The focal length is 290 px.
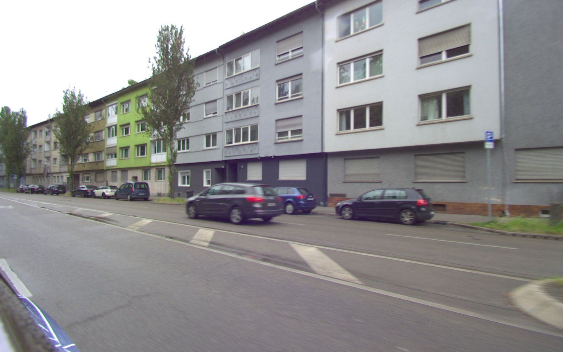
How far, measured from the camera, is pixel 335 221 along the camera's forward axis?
38.0ft

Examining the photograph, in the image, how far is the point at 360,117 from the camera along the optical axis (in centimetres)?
2243

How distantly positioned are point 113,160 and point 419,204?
39537mm

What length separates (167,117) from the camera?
78.0 ft

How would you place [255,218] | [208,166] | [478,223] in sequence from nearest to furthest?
[255,218] → [478,223] → [208,166]

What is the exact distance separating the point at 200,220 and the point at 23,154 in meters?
61.4

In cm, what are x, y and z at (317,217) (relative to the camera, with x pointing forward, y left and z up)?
(1293, -177, -184)

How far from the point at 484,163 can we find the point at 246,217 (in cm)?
1157

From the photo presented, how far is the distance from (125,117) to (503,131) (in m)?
38.4

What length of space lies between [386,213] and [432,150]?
5542mm

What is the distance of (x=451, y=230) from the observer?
9590 mm

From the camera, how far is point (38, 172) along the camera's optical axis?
191 ft

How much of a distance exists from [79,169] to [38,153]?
21.4 metres

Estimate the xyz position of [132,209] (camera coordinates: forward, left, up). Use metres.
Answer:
(15.76, 7.77, -1.78)

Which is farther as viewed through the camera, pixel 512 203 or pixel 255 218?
pixel 512 203

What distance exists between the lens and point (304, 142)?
65.5 feet

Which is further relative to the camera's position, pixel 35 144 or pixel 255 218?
pixel 35 144

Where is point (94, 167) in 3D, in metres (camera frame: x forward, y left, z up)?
(42.83, 26.68, 1.08)

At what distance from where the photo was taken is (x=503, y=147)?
1326 centimetres

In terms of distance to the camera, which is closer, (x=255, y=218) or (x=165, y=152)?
(x=255, y=218)

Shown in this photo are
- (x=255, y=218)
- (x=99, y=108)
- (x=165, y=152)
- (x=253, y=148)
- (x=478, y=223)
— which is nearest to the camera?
(x=255, y=218)

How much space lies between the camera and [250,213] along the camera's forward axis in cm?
972

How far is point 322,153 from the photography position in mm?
19145
